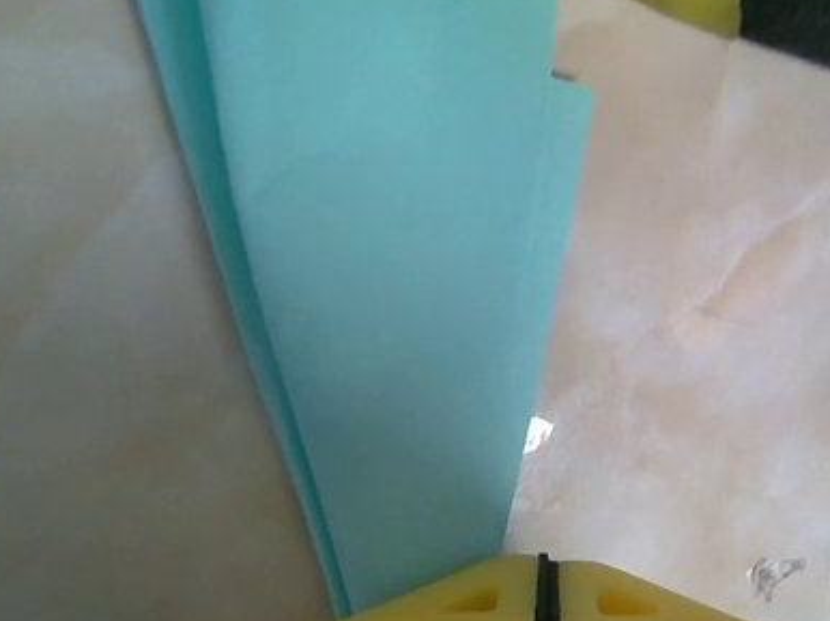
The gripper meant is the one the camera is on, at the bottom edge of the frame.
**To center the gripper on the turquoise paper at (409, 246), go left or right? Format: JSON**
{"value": "left"}

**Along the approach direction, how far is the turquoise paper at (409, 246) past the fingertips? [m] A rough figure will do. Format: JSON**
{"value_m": 0.01}

